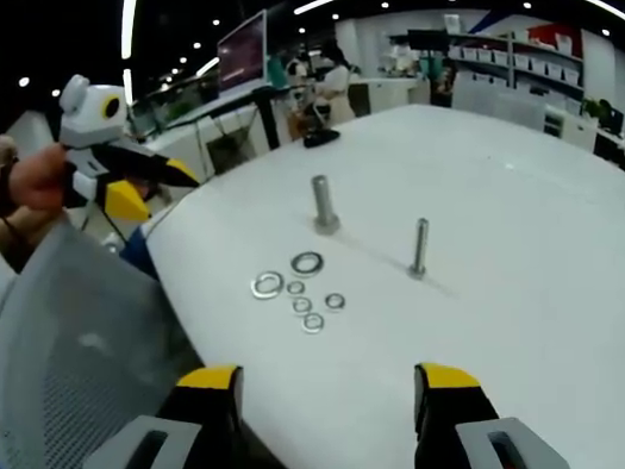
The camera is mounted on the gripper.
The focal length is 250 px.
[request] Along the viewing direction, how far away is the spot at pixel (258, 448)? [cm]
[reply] 12.2 cm
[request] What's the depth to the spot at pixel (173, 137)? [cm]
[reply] 198.1 cm
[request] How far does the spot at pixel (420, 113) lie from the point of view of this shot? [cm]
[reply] 83.5 cm
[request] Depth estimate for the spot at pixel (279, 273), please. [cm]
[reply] 26.3 cm
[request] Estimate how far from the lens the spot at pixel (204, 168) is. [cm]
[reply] 199.6 cm
